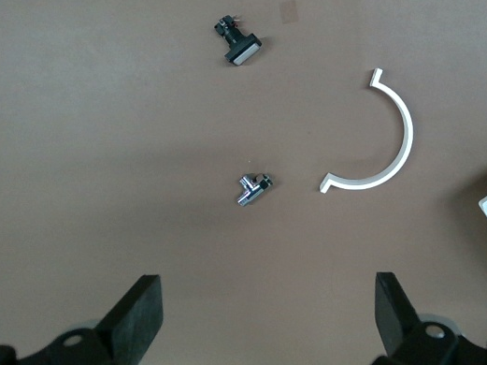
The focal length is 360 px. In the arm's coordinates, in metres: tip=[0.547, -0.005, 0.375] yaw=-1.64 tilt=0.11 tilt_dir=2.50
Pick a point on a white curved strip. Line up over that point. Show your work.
White curved strip: pixel (351, 184)
Going straight down, the gripper lands at: (302, 139)
Offset right in the picture ~ 0.072 m
Offset up in the picture ~ -0.064 m
Picture right, in the arm's axes = (cos(yaw), sin(yaw)) = (cos(-1.64), sin(-1.64)) = (-0.069, -0.998)
Picture up, in the arm's axes = (-sin(yaw), cos(yaw)) = (0.998, -0.069)
Move = offset right * picture right + offset up * picture up = 0.072 * (-0.069, -0.998) + (-0.064) * (0.998, -0.069) = (-0.069, -0.067) m
New position = tip + move = (0.547, -0.005) + (-0.069, -0.067) = (0.478, -0.072) m
Length of the move = sqrt((-0.069)**2 + (-0.067)**2) = 0.096 m
Lined up before the move (within 0.02 m)? 0.096 >= 0.02, so no
